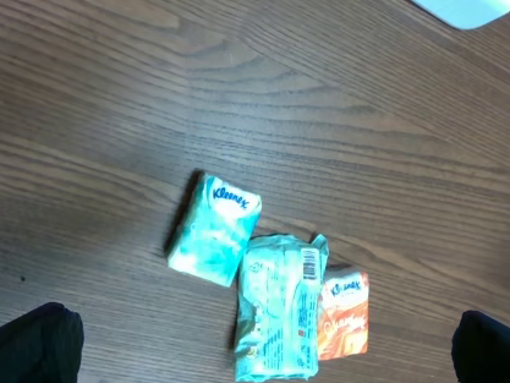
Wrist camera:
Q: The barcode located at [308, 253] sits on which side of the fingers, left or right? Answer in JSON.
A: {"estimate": "right"}
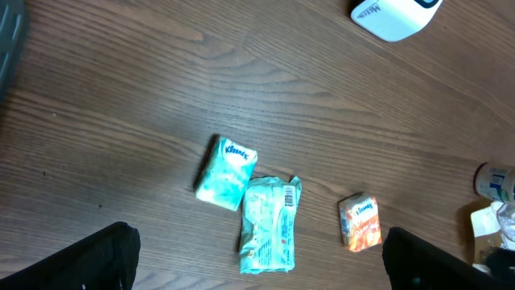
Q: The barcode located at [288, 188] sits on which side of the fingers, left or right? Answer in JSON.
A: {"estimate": "right"}
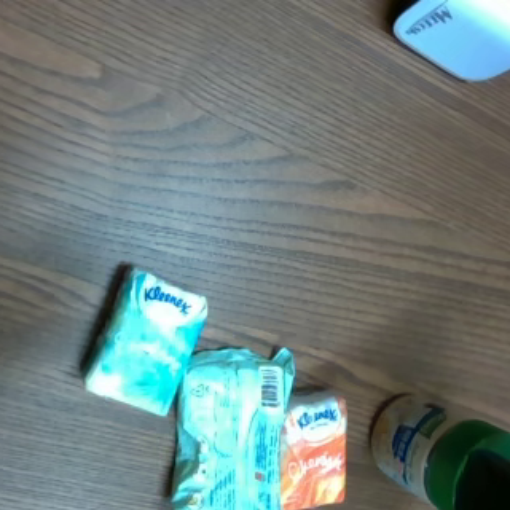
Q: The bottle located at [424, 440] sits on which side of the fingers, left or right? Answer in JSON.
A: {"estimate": "right"}
